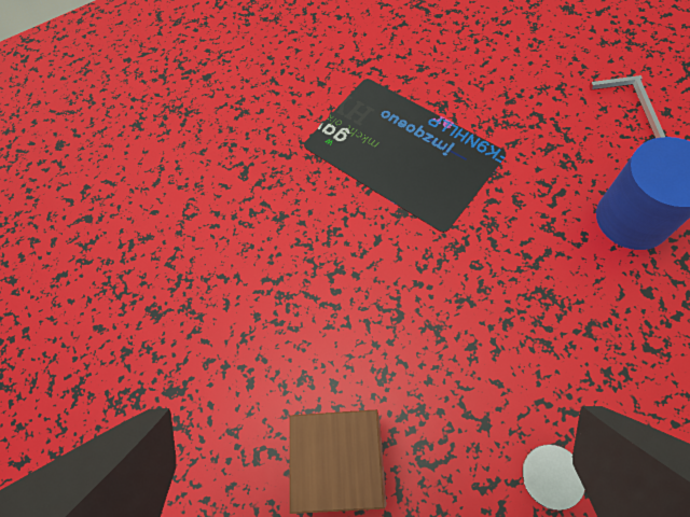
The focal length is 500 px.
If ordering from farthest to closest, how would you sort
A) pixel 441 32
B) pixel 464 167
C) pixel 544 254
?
1. pixel 441 32
2. pixel 464 167
3. pixel 544 254

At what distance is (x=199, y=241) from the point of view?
237mm

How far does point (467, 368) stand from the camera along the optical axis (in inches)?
7.91

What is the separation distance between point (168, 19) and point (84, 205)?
12.9cm

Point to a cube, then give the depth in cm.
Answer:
(335,462), 16.3 cm

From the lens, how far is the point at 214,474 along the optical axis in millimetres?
194

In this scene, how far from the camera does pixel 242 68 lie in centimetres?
28.0

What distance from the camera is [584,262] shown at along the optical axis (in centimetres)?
21.5

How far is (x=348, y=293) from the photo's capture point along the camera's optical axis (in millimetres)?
219

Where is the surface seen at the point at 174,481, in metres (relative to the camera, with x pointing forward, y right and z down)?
(0.194, -0.066, 0.086)

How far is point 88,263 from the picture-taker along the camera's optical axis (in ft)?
0.779

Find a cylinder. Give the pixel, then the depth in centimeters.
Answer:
(648, 195), 18.5 centimeters

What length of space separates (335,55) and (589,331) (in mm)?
191

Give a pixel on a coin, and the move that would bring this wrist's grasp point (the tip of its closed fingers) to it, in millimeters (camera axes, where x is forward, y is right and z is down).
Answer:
(552, 477), offset (56, 67, 35)

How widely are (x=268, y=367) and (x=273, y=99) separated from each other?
0.144m

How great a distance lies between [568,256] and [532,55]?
11.6 centimetres

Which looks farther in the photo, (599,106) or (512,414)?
(599,106)

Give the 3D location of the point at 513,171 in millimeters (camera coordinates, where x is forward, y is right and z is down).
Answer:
(236, 79, -41)

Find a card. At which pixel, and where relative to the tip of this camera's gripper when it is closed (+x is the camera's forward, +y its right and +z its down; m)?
[405, 153], offset (0.120, 0.022, -0.095)

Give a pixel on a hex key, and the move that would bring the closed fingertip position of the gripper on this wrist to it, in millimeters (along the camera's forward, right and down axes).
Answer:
(640, 95), offset (119, 136, -123)

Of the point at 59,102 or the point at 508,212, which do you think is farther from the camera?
the point at 59,102

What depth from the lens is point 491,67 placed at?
0.263 m
